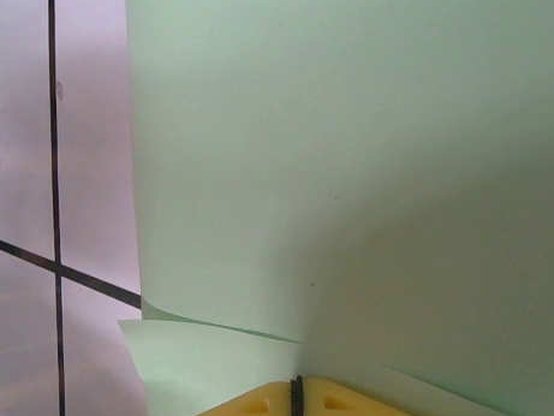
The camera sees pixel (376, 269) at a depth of 8.2 centimeters.
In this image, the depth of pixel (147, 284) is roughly 12.4 centimeters.
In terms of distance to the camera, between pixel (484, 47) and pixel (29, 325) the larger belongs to pixel (29, 325).
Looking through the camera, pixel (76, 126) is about 14.1 centimeters away.
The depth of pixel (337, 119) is 8.5 centimeters.
